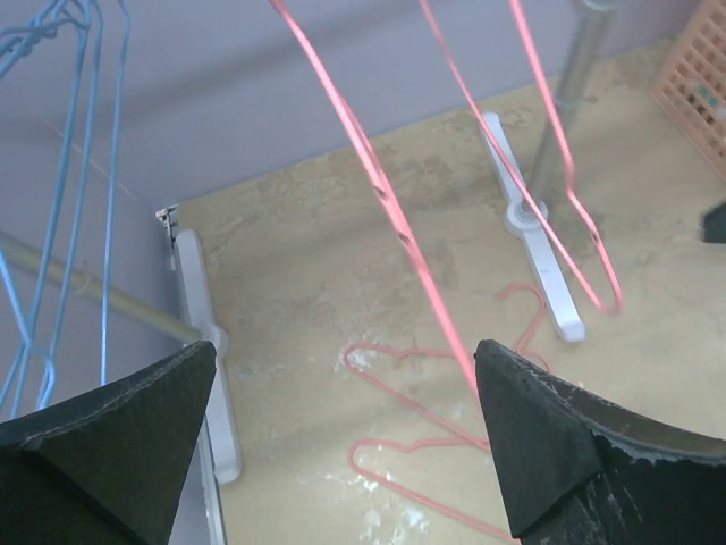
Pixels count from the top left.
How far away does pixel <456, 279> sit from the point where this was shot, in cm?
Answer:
Estimated at 62.6 cm.
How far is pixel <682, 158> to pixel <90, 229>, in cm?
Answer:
My estimate is 83.2 cm.
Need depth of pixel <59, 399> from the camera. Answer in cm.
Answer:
The camera is 42.5 cm from pixel <59, 399>.
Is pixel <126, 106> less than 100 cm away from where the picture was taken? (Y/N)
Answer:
Y
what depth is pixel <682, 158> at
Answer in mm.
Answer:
About 648 mm.
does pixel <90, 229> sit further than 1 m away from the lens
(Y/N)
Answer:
N
